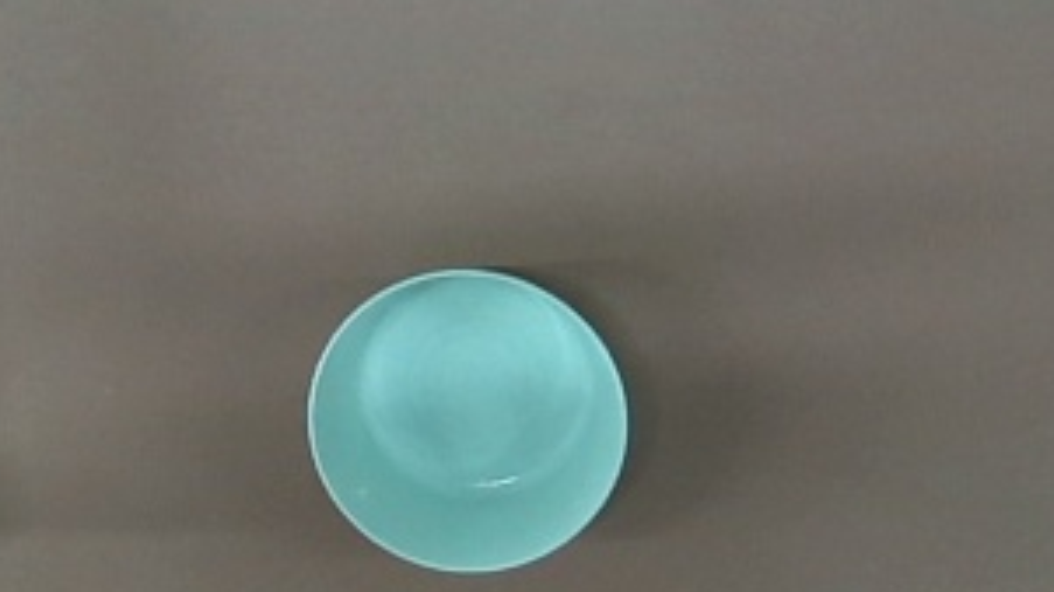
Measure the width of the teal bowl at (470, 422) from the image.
Around 0.124 m.
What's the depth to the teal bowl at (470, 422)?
Around 0.560 m.
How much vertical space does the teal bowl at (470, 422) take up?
Around 0.032 m.
